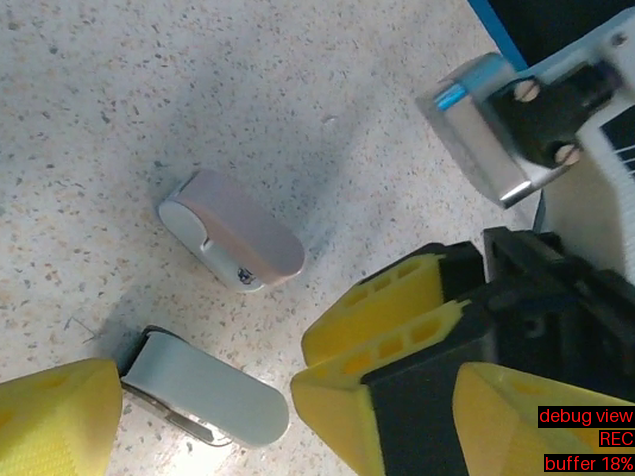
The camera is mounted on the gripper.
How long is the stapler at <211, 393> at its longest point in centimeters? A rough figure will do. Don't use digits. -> Six centimetres.
